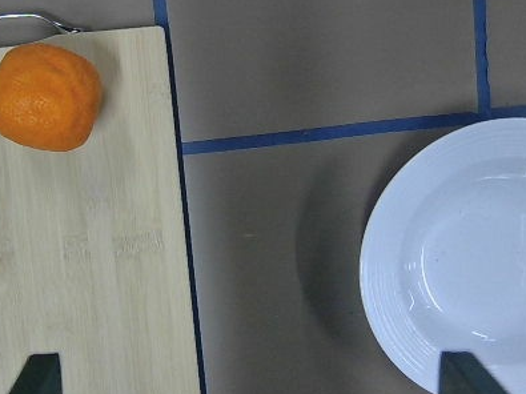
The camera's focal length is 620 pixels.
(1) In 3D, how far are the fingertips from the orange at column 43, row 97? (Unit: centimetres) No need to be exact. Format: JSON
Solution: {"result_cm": 27}
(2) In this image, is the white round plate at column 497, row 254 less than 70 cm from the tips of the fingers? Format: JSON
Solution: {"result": true}
